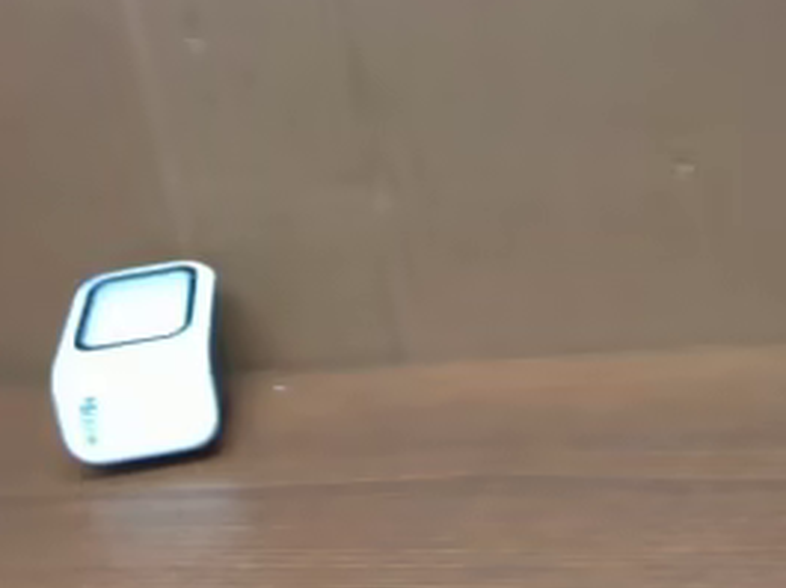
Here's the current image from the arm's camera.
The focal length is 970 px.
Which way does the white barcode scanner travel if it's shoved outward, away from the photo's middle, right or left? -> Left.
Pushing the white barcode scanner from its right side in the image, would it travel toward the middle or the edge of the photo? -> The edge.
